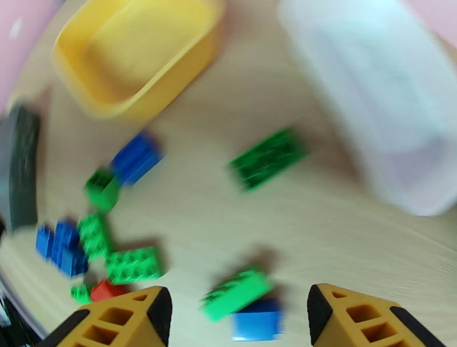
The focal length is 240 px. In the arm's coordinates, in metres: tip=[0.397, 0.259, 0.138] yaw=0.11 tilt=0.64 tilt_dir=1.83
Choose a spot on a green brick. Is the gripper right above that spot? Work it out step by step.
Green brick: at (237, 292)
Spot straight below the gripper: (254, 253)
Error right in the picture ~ -0.013 m
Error up in the picture ~ -0.030 m
Picture right, in the arm's axes = (cos(yaw), sin(yaw)) = (cos(0.11), sin(0.11)) = (0.994, 0.110)
Picture up, in the arm's axes = (-sin(yaw), cos(yaw)) = (-0.110, 0.994)
Move = error right * picture right + error up * picture up = -0.013 * (0.994, 0.110) + (-0.030) * (-0.110, 0.994) = (-0.010, -0.031) m
New position = tip + move = (0.397, 0.259) + (-0.010, -0.031) = (0.387, 0.228) m
Distance to move = sqrt((-0.010)**2 + (-0.031)**2) = 0.033 m
Lined up (within 0.02 m)? 0.033 >= 0.02, so no
